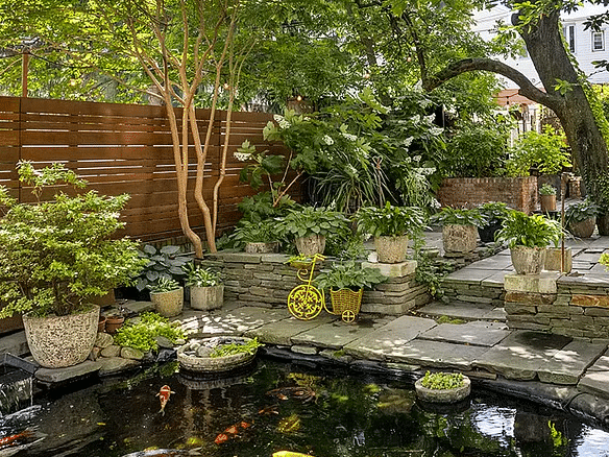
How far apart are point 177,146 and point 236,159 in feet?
3.97

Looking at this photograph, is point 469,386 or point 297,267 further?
point 297,267

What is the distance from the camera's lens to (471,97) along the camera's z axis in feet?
31.8

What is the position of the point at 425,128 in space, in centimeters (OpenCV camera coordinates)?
(185, -151, 878)

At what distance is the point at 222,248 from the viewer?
7.19 metres

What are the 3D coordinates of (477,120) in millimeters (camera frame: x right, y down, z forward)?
(3047, -1898, 10055)

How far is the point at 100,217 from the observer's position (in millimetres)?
5288

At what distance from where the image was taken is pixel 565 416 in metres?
3.69

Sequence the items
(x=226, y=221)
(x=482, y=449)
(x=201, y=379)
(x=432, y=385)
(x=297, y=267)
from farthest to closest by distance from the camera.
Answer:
(x=226, y=221), (x=297, y=267), (x=201, y=379), (x=432, y=385), (x=482, y=449)

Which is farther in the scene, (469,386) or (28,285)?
(28,285)

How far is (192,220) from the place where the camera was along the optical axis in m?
7.55

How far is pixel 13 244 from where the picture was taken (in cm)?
491

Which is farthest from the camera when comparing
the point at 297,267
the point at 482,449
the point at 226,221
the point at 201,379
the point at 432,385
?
the point at 226,221

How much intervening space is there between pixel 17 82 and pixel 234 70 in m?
4.07

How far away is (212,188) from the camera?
7571 millimetres

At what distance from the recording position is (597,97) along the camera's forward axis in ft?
27.6

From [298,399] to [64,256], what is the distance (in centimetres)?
216

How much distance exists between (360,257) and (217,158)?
8.36ft

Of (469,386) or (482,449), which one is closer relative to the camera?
(482,449)

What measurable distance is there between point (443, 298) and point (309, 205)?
111 inches

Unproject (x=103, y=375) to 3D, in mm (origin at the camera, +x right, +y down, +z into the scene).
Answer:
(-1457, 1074, 5087)

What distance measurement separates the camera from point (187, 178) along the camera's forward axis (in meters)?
7.23

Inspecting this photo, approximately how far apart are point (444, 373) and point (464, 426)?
64cm
